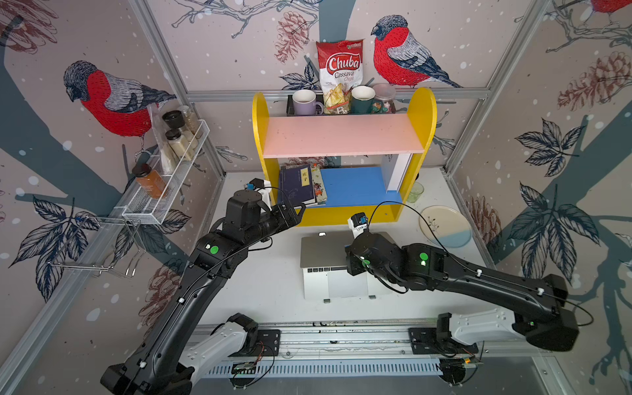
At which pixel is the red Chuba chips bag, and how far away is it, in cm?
(340, 62), 79.4 cm
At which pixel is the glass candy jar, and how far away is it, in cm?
(385, 92), 85.8 cm
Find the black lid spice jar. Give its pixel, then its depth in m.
(172, 119), 0.782 m
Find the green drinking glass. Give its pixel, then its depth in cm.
(416, 190), 110.5 cm
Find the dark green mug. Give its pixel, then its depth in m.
(362, 98), 0.808 m
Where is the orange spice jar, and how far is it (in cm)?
(148, 178), 66.4 cm
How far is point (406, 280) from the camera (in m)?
0.460
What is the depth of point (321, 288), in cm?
82.9
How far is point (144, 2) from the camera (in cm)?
71.8
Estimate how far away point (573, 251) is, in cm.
66.2
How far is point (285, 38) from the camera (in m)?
0.829
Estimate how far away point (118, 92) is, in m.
0.674
